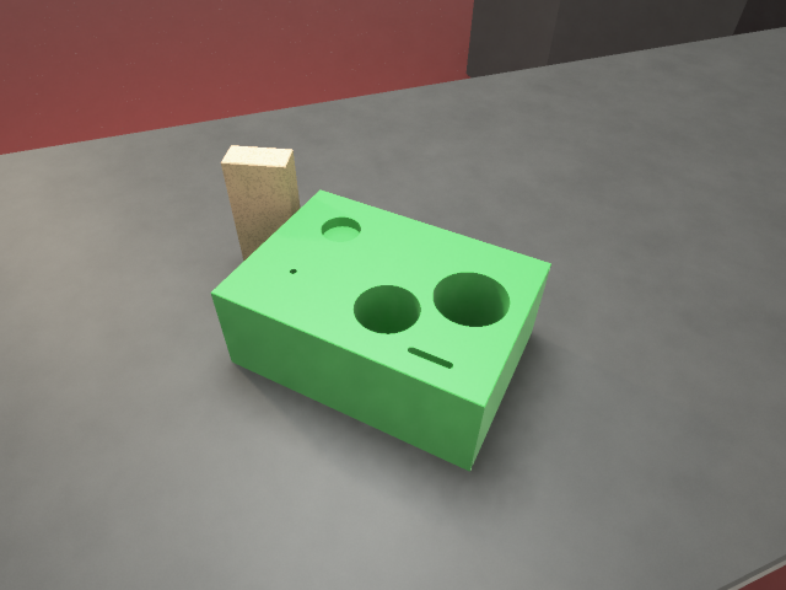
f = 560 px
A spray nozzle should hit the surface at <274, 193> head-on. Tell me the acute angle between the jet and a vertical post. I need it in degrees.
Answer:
90
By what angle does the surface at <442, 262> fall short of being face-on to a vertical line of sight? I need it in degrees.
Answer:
0
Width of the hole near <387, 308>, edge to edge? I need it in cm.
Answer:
4.1
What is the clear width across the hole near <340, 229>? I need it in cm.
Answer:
2.8
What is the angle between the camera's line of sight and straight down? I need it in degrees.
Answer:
45
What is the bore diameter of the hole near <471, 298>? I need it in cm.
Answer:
4.8
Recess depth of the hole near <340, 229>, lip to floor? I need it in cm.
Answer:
0.9
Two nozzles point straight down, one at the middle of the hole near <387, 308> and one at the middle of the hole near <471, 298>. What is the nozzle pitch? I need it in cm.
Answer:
5.3
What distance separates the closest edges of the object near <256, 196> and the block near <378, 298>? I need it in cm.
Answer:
0.6
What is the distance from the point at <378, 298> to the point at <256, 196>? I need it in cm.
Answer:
12.5
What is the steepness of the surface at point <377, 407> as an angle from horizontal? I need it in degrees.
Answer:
90
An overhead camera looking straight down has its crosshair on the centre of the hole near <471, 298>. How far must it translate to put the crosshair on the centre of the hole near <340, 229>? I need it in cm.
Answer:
10.8
